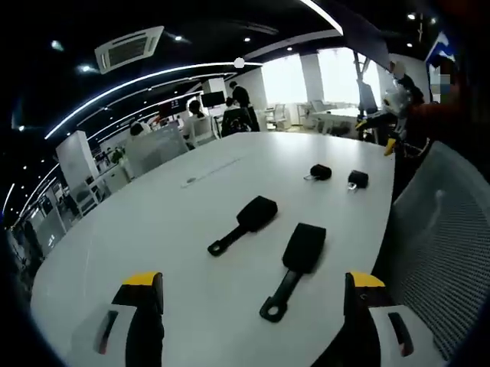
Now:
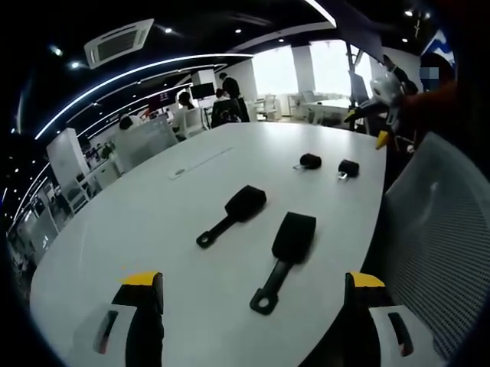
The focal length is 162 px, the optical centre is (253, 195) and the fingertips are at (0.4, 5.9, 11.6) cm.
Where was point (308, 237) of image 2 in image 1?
[318, 247]
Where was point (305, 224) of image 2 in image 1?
[315, 235]
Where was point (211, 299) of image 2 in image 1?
[221, 305]
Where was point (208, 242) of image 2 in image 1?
[219, 251]
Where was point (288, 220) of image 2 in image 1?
[298, 231]
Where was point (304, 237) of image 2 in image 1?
[314, 248]
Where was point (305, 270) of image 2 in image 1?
[315, 279]
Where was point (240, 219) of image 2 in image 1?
[252, 229]
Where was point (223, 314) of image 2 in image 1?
[233, 320]
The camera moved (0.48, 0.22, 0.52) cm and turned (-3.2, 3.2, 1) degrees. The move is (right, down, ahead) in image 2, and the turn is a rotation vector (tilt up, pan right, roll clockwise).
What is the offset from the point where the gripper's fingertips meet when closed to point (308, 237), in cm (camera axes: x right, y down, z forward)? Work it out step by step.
Same point in image 1: (318, 247)
Lens distortion: small
Corrected for the turn = (318, 247) rotated by (3.2, -3.2, -1) degrees = (308, 235)
Parallax in y = 235 - 237 = -2 px, too small to triangulate
Estimated depth ~ 21.0 cm
Right of the camera ~ 7.6 cm
Down from the camera ~ 5.8 cm
From the fingertips = (right, down, depth) - fingertips = (7.6, 5.8, 21.0) - (0.4, 5.9, 11.6) = (7.2, -0.1, 9.4) cm
Between the fingers? no
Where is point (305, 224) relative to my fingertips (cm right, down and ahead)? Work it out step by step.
Same point in image 1: (315, 235)
Lens distortion: small
Corrected for the turn = (315, 235) rotated by (3.2, -3.2, -1) degrees = (305, 224)
Parallax in x = 305 - 305 = 0 px, too small to triangulate
Estimated depth ~ 22.2 cm
Right of the camera ~ 7.5 cm
Down from the camera ~ 4.2 cm
From the fingertips = (right, down, depth) - fingertips = (7.5, 4.2, 22.2) - (0.4, 5.9, 11.6) = (7.1, -1.7, 10.6) cm
Between the fingers? no
